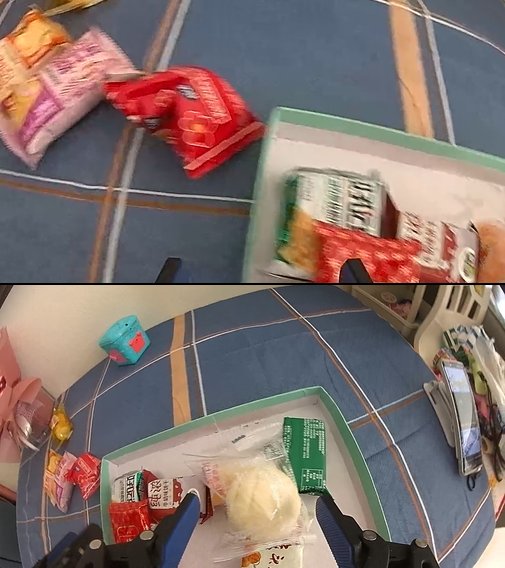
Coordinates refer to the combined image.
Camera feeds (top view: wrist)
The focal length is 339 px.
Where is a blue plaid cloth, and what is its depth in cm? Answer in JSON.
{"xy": [318, 34], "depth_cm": 26.6}
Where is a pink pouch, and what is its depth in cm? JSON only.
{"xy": [59, 93], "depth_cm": 18.0}
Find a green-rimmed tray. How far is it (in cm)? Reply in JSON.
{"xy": [421, 144], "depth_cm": 20.8}
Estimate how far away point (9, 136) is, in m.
0.179
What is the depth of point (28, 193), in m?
0.187
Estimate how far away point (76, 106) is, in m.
0.189
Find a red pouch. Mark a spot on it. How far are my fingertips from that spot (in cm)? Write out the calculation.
Where the fingertips would meet: pixel (260, 267), depth ≈ 13.1 cm
Red pouch: pixel (191, 115), depth ≈ 17.5 cm
Forward = object depth − fingertip depth = 17.5 − 13.1 = 4.4 cm
Right of the fingertips ≈ -3.7 cm
Down from the fingertips ≈ -6.9 cm
Total distance = √(forward² + right² + down²) = √(4.4² + (-3.7)² + (-6.9)²) = 9.0 cm
